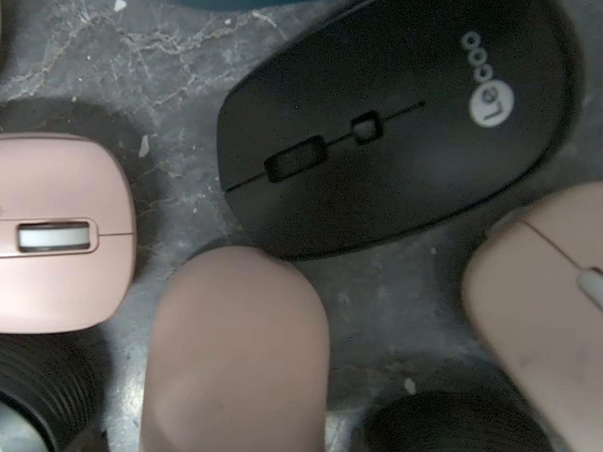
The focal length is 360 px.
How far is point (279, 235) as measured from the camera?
0.107 meters

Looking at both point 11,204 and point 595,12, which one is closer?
point 11,204

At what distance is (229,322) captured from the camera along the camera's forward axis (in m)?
0.097

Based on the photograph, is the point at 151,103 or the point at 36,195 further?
the point at 151,103

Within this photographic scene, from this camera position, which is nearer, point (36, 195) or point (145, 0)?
point (36, 195)

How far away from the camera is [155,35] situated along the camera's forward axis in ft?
0.382

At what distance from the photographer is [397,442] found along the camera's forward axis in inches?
4.46

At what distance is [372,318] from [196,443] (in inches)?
2.67

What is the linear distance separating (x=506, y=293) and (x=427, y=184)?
4.0 cm

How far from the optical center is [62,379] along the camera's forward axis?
10.5 cm

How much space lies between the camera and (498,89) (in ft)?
0.307

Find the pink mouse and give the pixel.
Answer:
[237,389]

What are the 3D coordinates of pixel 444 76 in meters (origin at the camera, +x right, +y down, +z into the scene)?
(0.032, -0.032, 0.093)

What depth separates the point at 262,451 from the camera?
3.47 inches

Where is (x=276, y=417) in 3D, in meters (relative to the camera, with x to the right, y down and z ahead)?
(-0.007, 0.046, 0.092)

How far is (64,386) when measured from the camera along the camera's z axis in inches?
4.10

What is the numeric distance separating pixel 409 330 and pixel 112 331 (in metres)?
0.105

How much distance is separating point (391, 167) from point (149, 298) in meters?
0.089
